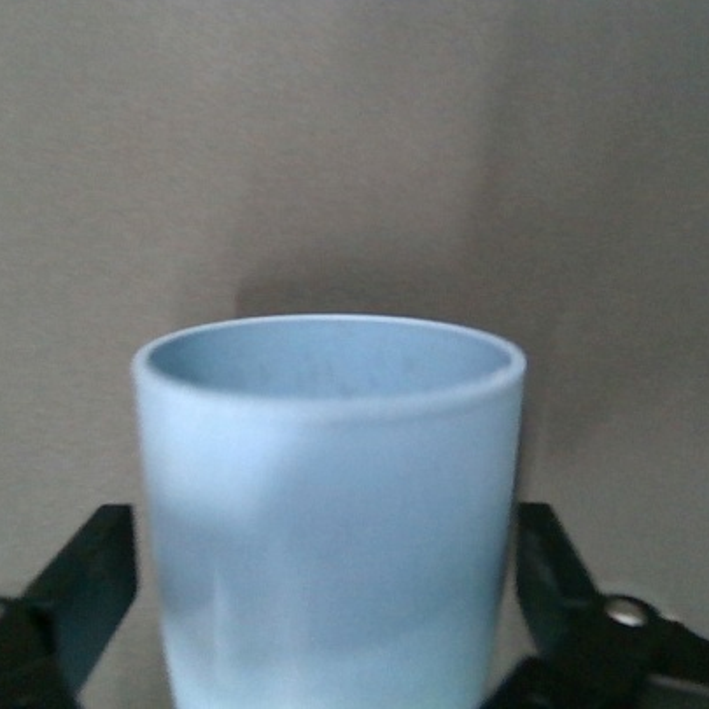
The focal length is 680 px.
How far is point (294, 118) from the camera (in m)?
0.174
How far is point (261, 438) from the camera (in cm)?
10.7
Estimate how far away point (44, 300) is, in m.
0.176
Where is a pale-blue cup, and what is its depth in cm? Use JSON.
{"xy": [331, 454], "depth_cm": 10.7}
